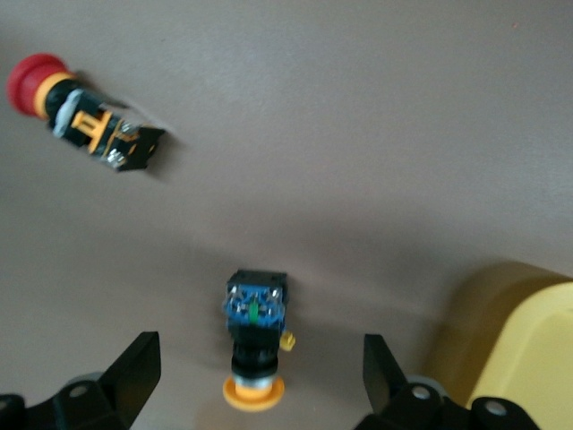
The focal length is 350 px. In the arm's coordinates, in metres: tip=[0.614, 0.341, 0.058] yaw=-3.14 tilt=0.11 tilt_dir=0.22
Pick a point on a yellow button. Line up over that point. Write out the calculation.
Yellow button: pixel (255, 345)
Spot straight below the gripper: (275, 315)
Gap right in the image ≈ -0.012 m
Gap up in the image ≈ -0.020 m
Image right, in the arm's axes = (cos(yaw), sin(yaw)) = (cos(-3.14), sin(-3.14)) = (-1.000, -0.002)
Image up, in the arm's axes = (-sin(yaw), cos(yaw)) = (0.002, -1.000)
Move = gap right × image right + gap up × image up = -0.012 × (-1.000, -0.002) + (-0.020) × (0.002, -1.000) = (0.012, 0.020) m
Target = tip + move = (0.614, 0.341) + (0.012, 0.020) = (0.626, 0.361) m
Length of the move = √(0.012² + 0.020²) = 0.023 m
Lined up to begin with (within 0.02 m)? 0.023 ≥ 0.02, so no
